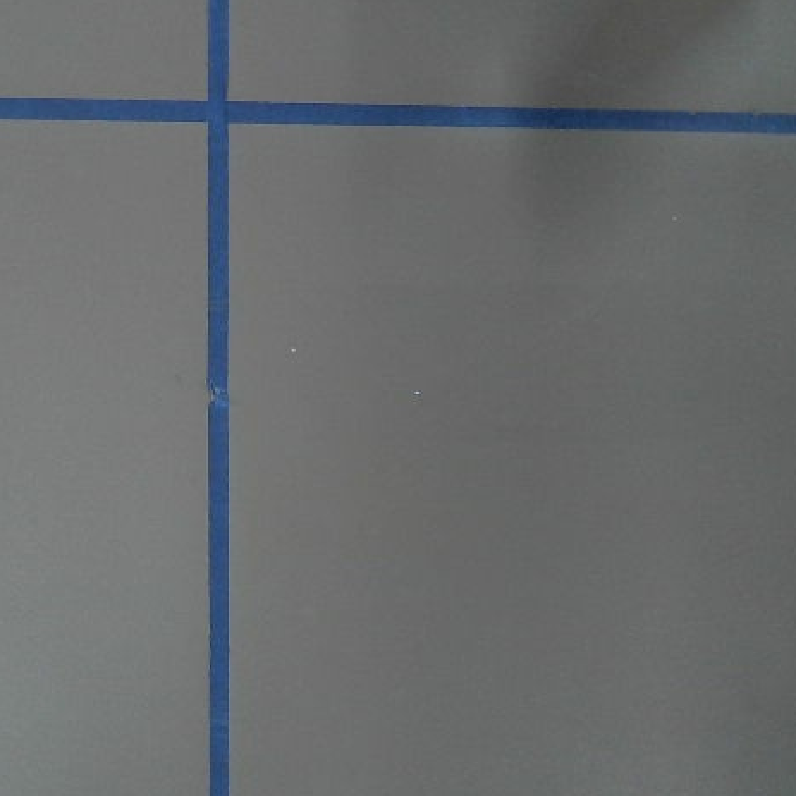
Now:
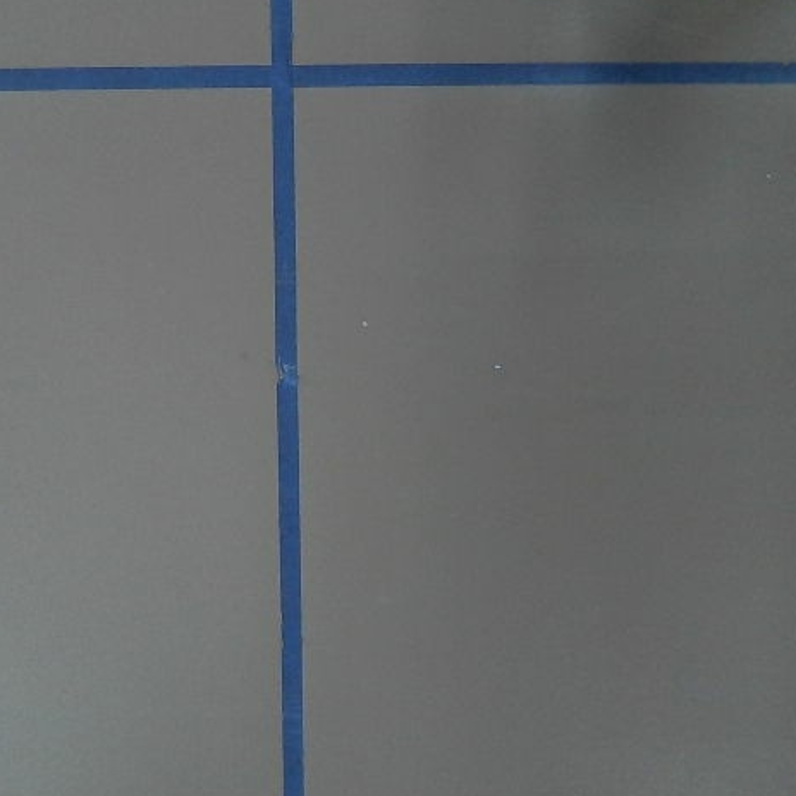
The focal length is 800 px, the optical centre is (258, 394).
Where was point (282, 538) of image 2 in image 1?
[212, 553]
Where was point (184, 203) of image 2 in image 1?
[122, 231]
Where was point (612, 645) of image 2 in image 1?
[523, 657]
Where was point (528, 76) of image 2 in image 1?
[452, 118]
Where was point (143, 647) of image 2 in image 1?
[76, 655]
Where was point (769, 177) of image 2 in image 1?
[676, 220]
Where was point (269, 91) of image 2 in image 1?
[204, 126]
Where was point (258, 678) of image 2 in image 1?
[186, 686]
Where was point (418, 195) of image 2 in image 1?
[346, 228]
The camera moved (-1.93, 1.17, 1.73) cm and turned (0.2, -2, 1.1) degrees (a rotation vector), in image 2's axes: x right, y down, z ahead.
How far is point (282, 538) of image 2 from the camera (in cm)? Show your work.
In image 1: (212, 553)
Lens distortion: small
With the camera's turn undone = (212, 553) rotated by (-0.2, 2, -1.1) degrees = (243, 556)
Shift in x = 243 - 282 = -39 px
Pixels from centre = 243 - 258 = -15 px
Depth = (focal length * move right - pixels from centre * move ahead) / shift = (800 * (-1.93) - (-15) * 1.73) / (-39) = (-1544 - (-25.95)) / (-39) = -1518.05 / (-39) = 38.9 cm
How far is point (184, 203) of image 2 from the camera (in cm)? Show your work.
In image 1: (122, 231)
Lens distortion: small
With the camera's turn undone = (122, 231) rotated by (-0.2, 2, -1.1) degrees = (148, 237)
Shift in x = 148 - 184 = -36 px
Pixels from centre = 148 - 258 = -110 px
Depth = (focal length * move right - pixels from centre * move ahead) / shift = (800 * (-1.93) - (-110) * 1.73) / (-36) = (-1544 - (-190.3)) / (-36) = -1353.7 / (-36) = 37.6 cm
